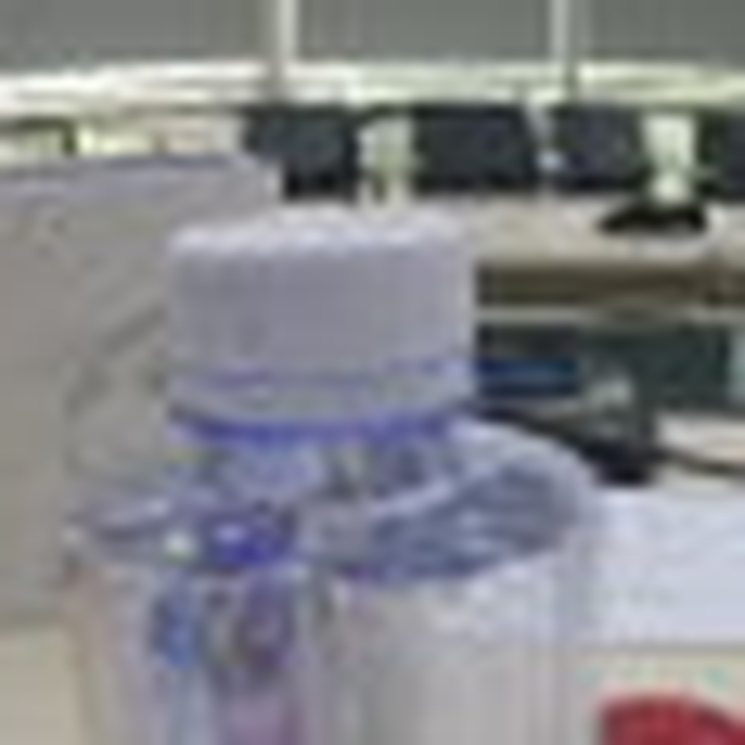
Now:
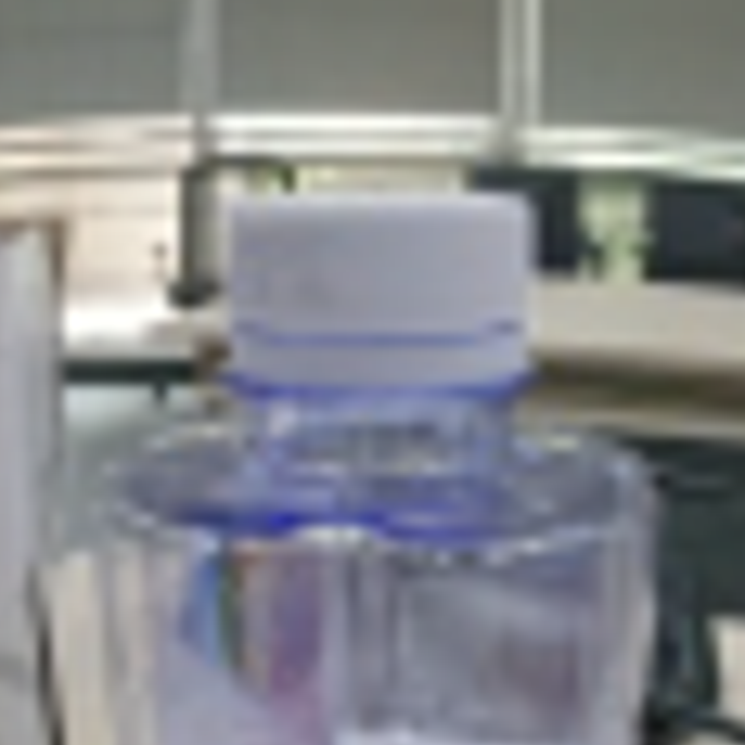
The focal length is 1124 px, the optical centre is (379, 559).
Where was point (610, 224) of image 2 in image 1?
[379, 150]
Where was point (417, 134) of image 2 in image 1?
[187, 83]
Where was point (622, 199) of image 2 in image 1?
[389, 125]
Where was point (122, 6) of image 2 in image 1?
out of view
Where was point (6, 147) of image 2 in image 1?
out of view
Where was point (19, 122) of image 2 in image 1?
out of view
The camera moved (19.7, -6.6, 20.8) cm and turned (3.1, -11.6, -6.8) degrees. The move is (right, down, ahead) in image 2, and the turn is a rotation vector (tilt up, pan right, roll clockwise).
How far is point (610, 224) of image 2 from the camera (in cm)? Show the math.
Match in image 1: (379, 150)
Lens distortion: too large to triangulate
Depth ≈ 451.1 cm
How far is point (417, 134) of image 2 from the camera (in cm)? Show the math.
Match in image 1: (187, 83)
Lens distortion: too large to triangulate
Depth ≈ 468.4 cm
